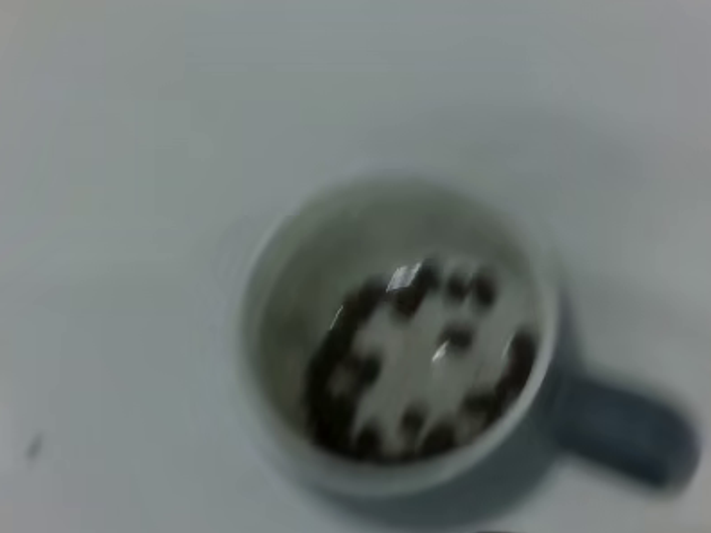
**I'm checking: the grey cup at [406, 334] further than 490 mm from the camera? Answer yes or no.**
no

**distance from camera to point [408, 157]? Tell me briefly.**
The camera is 364 mm from point [408, 157].

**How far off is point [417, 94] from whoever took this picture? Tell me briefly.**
About 369 mm from the camera.

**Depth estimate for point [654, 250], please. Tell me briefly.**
Around 339 mm.

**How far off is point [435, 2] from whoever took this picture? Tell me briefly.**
I'd estimate 376 mm.

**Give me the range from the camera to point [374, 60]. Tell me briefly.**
Its depth is about 376 mm.

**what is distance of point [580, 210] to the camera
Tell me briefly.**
Maybe 347 mm.

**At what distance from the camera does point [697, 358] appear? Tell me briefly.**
Depth: 328 mm.

